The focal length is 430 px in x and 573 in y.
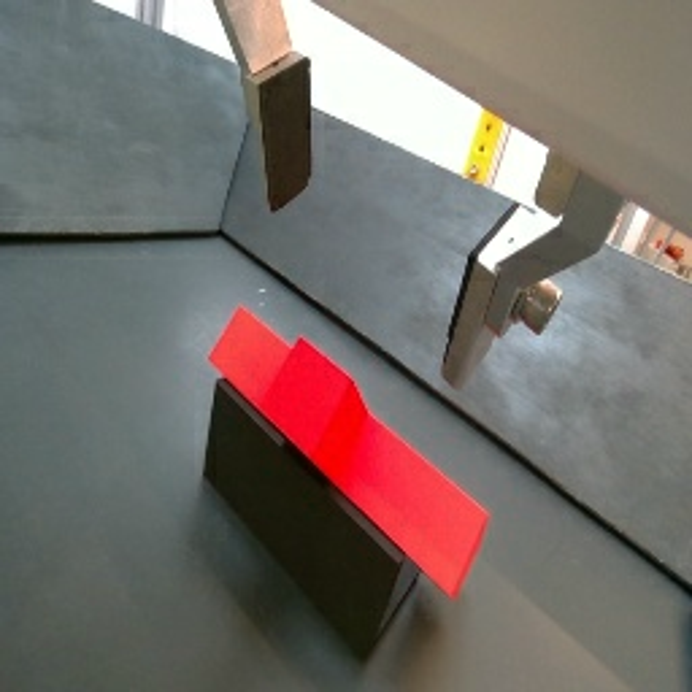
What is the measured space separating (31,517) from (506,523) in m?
0.29

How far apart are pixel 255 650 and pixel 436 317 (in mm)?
315

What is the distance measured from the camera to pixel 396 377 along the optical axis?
422 millimetres

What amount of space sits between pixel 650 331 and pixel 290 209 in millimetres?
400

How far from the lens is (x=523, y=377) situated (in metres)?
0.39

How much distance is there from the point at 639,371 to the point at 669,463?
63 mm

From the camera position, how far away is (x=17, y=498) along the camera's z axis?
19.9 centimetres

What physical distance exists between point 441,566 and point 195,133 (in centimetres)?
51.5

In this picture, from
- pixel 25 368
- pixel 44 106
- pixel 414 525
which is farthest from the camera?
pixel 44 106

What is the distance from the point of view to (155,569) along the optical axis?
196 millimetres

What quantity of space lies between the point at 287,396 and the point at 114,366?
0.18 m

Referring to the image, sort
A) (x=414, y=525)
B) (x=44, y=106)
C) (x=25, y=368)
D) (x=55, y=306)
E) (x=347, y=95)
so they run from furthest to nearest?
(x=347, y=95) > (x=44, y=106) > (x=55, y=306) > (x=25, y=368) > (x=414, y=525)

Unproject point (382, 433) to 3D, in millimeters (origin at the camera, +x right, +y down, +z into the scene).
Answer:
(21, 30, 198)

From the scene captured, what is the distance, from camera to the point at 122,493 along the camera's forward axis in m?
0.22

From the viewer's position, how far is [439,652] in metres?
0.21

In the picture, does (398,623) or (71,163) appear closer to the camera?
(398,623)

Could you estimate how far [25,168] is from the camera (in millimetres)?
384

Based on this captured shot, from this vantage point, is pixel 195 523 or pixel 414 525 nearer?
pixel 414 525

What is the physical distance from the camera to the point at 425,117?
0.79 meters

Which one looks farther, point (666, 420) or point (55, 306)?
point (666, 420)

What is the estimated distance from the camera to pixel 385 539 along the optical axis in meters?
0.18

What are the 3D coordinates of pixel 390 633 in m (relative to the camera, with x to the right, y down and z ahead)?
(0.026, 0.107, 0.210)

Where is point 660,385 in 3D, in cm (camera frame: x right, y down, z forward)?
(28.0, 2.4, 36.3)
